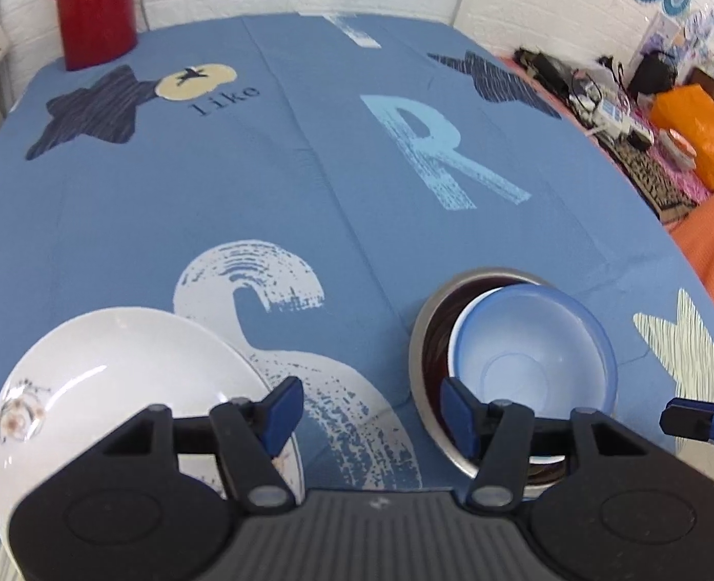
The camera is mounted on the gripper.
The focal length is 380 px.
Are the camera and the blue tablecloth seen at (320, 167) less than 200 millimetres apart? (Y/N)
N
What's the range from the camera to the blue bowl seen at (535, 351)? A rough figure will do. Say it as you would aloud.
two hundred fifteen millimetres
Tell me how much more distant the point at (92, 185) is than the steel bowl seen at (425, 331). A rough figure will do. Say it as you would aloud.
seventy-nine millimetres
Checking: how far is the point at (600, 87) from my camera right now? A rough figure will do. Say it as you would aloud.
seven hundred ninety-one millimetres
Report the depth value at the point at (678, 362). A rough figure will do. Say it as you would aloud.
two hundred eighty-five millimetres
